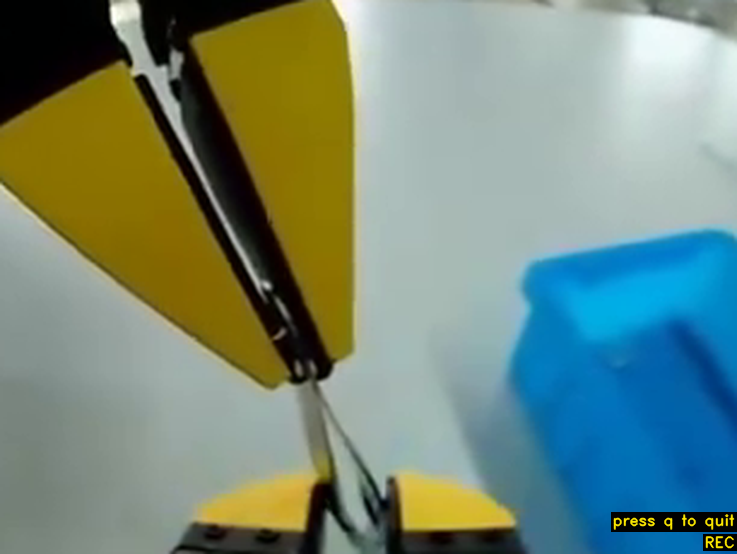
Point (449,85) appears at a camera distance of 0.426 m.
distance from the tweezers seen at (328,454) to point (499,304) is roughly 0.163 m
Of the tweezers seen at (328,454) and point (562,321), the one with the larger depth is point (562,321).
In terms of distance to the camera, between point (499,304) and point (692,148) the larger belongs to point (692,148).
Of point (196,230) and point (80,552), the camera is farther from point (80,552).
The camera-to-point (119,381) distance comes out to 0.197 m.
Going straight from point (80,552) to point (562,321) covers 0.188 m.
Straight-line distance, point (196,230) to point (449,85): 0.408 m.
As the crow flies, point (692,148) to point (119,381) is 0.467 m.
